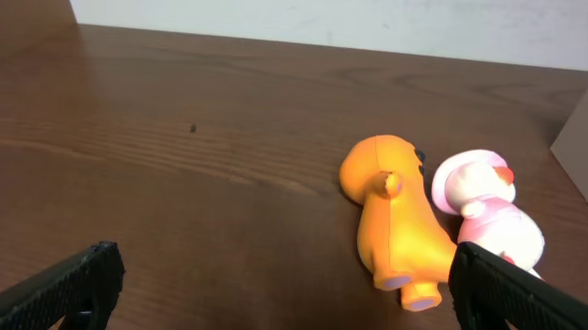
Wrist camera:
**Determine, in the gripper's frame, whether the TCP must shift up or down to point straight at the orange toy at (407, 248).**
Down

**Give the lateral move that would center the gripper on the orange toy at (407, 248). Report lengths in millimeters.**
Right by 82 millimeters

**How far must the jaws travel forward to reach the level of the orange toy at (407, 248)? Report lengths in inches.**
3.9 inches

